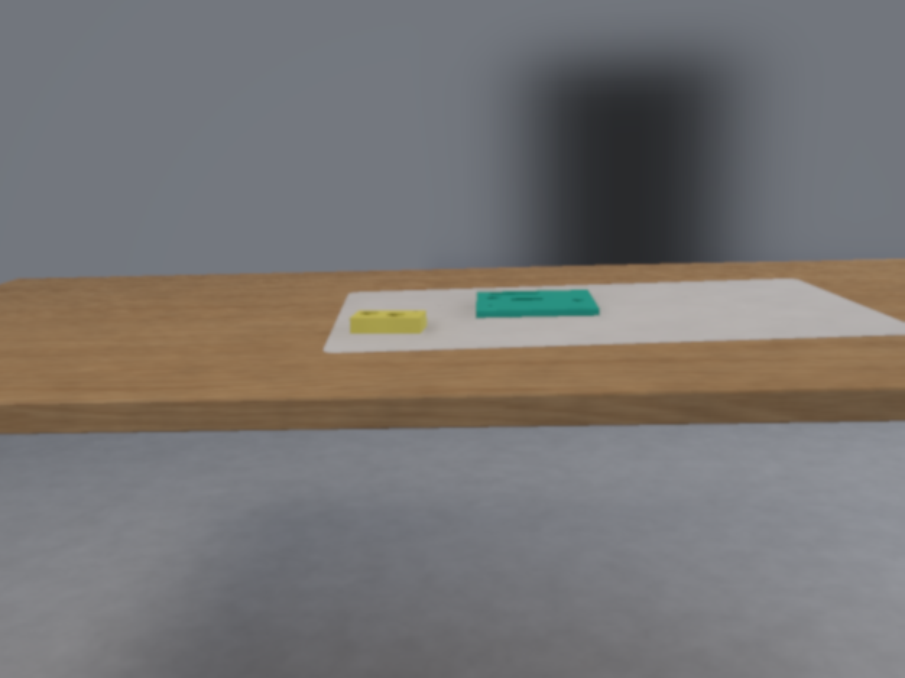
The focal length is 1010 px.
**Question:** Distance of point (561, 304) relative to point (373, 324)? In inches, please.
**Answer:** 9.5 inches

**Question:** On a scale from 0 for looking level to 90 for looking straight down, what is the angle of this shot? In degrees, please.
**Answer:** 12°

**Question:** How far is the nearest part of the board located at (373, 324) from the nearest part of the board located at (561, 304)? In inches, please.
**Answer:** 2.7 inches

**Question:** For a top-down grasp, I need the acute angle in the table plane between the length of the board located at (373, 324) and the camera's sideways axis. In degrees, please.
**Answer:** 7°

